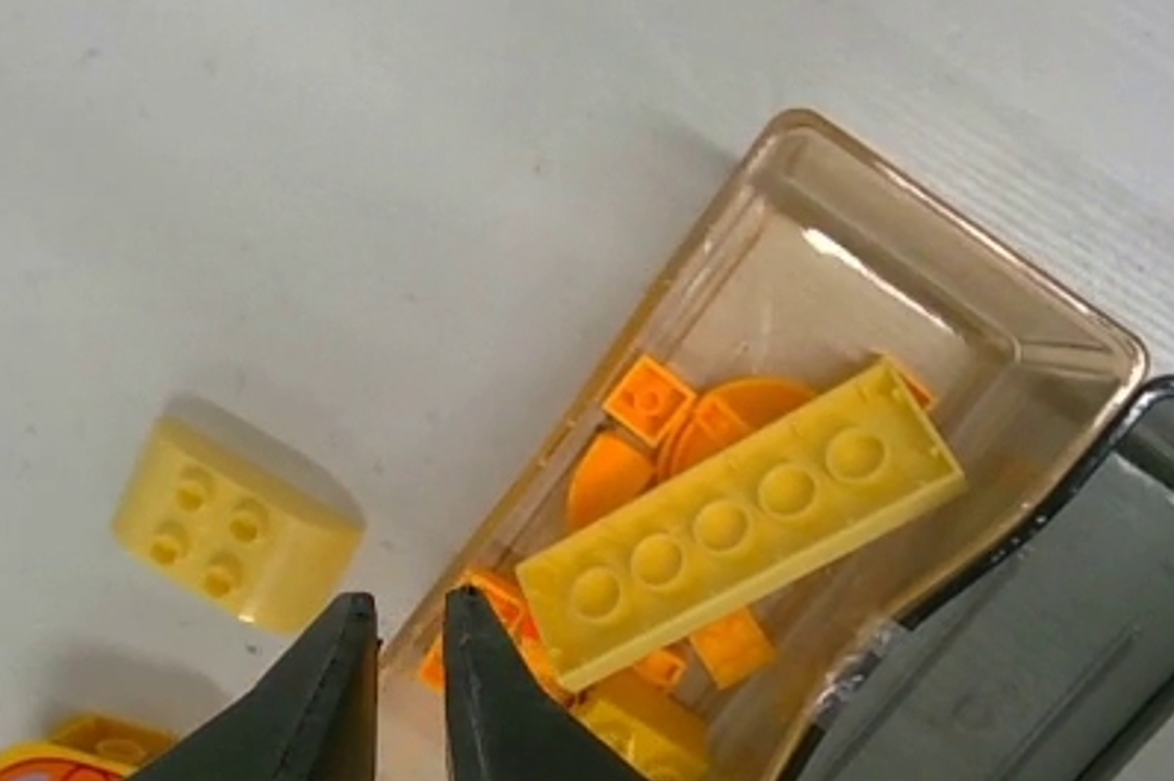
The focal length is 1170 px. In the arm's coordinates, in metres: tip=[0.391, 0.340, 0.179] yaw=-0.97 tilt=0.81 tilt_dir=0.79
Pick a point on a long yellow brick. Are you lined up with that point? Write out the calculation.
Long yellow brick: at (741, 523)
Going straight down, the gripper lands at: (544, 494)
Gap right in the picture ≈ 0.047 m
Gap up in the picture ≈ -0.003 m
Picture right, in the arm's axes = (cos(yaw), sin(yaw)) = (cos(-0.97), sin(-0.97)) = (0.565, -0.825)
Picture up, in the arm's axes = (-sin(yaw), cos(yaw)) = (0.825, 0.565)
Move = gap right * picture right + gap up * picture up = 0.047 * (0.565, -0.825) + (-0.003) * (0.825, 0.565) = (0.024, -0.040) m
New position = tip + move = (0.391, 0.340) + (0.024, -0.040) = (0.415, 0.300) m
Distance to move = sqrt(0.024^2 + (-0.040)^2) = 0.047 m
Lined up (within 0.02 m)? 0.047 >= 0.02, so no
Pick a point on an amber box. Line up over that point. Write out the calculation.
Amber box: at (1036, 322)
Going straight down, the gripper lands at: (544, 494)
Gap right in the picture ≈ 0.101 m
Gap up in the picture ≈ 0.039 m
Picture right, in the arm's axes = (cos(yaw), sin(yaw)) = (cos(-0.97), sin(-0.97)) = (0.565, -0.825)
Picture up, in the arm's axes = (-sin(yaw), cos(yaw)) = (0.825, 0.565)
Move = gap right * picture right + gap up * picture up = 0.101 * (0.565, -0.825) + 0.039 * (0.825, 0.565) = (0.089, -0.061) m
New position = tip + move = (0.391, 0.340) + (0.089, -0.061) = (0.480, 0.279) m
Distance to move = sqrt(0.089^2 + (-0.061)^2) = 0.108 m
Already lined up (within 0.02 m)? 0.108 >= 0.02, so no
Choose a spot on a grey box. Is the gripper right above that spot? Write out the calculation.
Grey box: at (1095, 635)
Going straight down, the gripper lands at: (544, 494)
Gap right in the picture ≈ 0.131 m
Gap up in the picture ≈ -0.032 m
Picture right, in the arm's axes = (cos(yaw), sin(yaw)) = (cos(-0.97), sin(-0.97)) = (0.565, -0.825)
Picture up, in the arm's axes = (-sin(yaw), cos(yaw)) = (0.825, 0.565)
Move = gap right * picture right + gap up * picture up = 0.131 * (0.565, -0.825) + (-0.032) * (0.825, 0.565) = (0.048, -0.126) m
New position = tip + move = (0.391, 0.340) + (0.048, -0.126) = (0.439, 0.214) m
Distance to move = sqrt(0.048^2 + (-0.126)^2) = 0.135 m
Lined up (within 0.02 m)? 0.135 >= 0.02, so no
